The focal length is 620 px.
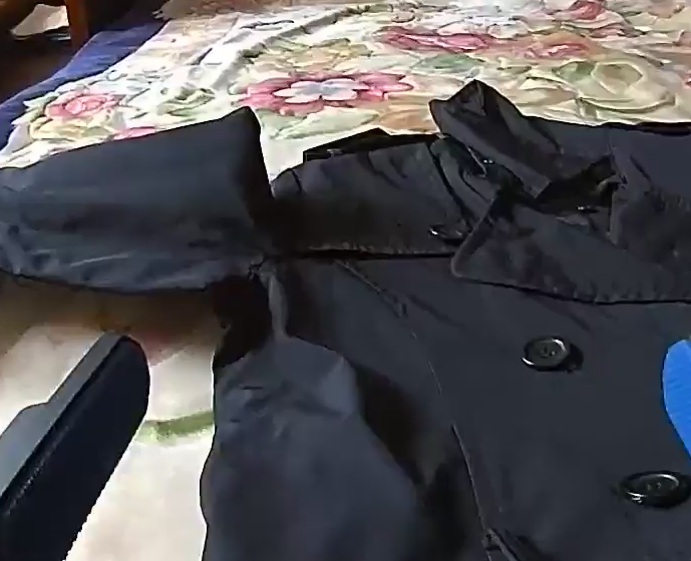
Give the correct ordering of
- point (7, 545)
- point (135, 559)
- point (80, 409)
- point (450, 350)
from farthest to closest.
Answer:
point (450, 350), point (135, 559), point (80, 409), point (7, 545)

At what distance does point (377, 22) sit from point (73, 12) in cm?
61.0

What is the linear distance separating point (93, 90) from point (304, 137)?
39.3 cm

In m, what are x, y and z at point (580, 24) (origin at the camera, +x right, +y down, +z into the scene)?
(0.421, -0.453, 0.985)

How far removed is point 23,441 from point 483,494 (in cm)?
15.9

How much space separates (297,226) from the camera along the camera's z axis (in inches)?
14.28

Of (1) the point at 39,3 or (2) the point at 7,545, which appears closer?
(2) the point at 7,545

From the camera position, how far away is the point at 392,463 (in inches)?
8.13

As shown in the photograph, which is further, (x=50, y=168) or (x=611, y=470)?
(x=50, y=168)

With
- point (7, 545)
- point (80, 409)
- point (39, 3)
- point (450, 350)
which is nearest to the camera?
point (7, 545)

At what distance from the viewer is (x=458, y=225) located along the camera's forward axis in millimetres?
370

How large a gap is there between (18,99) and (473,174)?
66.4 centimetres

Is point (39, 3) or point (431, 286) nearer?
point (431, 286)

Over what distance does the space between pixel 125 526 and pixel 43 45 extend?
1.427 m

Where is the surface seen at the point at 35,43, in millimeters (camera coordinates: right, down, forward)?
(-788, -549, 1321)

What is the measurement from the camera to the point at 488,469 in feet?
0.694

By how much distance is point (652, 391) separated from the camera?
0.773 feet

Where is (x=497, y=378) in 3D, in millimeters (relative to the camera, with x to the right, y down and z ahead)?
(64, 43, 258)

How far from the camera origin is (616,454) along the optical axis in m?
0.207

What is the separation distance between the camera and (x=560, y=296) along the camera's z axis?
1.003 feet

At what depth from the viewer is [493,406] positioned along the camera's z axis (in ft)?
0.796

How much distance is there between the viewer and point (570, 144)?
468 millimetres

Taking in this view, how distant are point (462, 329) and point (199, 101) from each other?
0.518 metres
